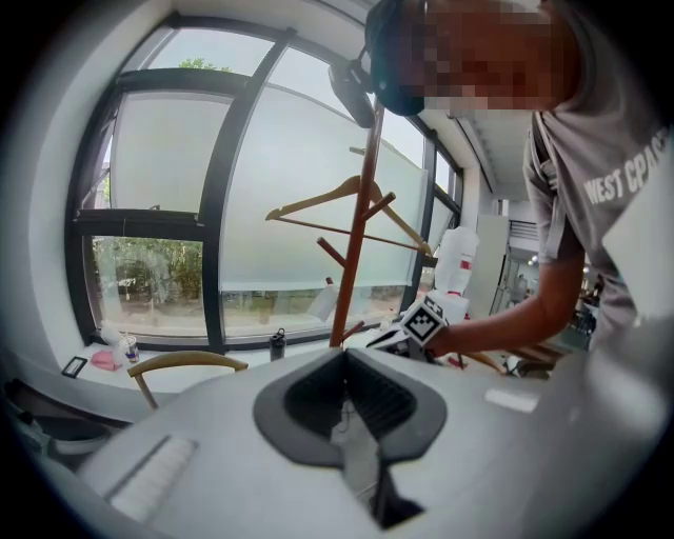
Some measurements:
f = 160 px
In camera coordinates, the stand at (352, 263) has a depth of 37.5cm.
As for the spot at (433, 141) and the spot at (264, 192), the farther away is the spot at (433, 141).
Relative to the camera, the spot at (341, 182) sits at a depth of 100.1cm.
